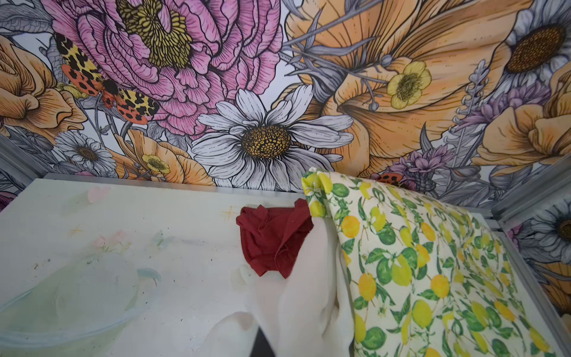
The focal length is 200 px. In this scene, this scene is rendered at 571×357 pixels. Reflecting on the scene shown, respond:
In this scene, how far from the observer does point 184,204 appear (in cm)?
47.0

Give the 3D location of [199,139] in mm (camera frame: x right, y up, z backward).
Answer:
(-170, 97, -421)

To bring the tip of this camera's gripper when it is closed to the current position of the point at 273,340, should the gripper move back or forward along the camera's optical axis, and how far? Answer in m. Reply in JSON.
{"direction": "back", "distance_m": 0.026}

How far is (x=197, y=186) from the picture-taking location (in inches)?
20.57

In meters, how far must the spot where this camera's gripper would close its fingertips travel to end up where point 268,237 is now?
0.28

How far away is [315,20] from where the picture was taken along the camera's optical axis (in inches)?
10.16

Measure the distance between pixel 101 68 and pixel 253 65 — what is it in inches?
10.20

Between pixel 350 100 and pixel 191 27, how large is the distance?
0.835 ft

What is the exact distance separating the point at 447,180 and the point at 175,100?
1.895 ft

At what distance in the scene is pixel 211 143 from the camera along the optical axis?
426mm

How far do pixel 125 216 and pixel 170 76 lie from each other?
1.017ft

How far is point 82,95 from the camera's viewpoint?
1.221ft

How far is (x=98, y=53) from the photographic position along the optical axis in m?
0.32

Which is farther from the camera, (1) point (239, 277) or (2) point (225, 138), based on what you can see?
(2) point (225, 138)

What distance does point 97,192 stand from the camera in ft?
1.61

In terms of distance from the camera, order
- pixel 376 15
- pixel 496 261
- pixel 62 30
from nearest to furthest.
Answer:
pixel 376 15 < pixel 62 30 < pixel 496 261

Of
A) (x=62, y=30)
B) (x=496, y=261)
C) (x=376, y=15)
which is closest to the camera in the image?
(x=376, y=15)

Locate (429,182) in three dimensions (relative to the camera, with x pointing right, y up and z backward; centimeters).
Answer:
(33.4, 1.3, -44.6)

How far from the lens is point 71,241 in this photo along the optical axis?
41.6 centimetres

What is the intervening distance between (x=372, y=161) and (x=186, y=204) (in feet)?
1.40

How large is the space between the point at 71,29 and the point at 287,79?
0.33 metres

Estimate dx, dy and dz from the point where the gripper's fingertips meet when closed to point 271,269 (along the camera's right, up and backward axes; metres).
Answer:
(-0.015, -0.092, -0.279)

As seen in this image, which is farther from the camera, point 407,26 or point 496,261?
point 496,261

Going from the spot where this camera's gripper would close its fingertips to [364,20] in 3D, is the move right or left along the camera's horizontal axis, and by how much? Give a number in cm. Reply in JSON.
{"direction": "right", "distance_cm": 10.8}

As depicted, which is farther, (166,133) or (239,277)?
(166,133)

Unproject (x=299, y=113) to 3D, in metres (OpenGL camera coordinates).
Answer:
(0.034, 0.125, -0.355)

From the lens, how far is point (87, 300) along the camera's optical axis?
351 mm
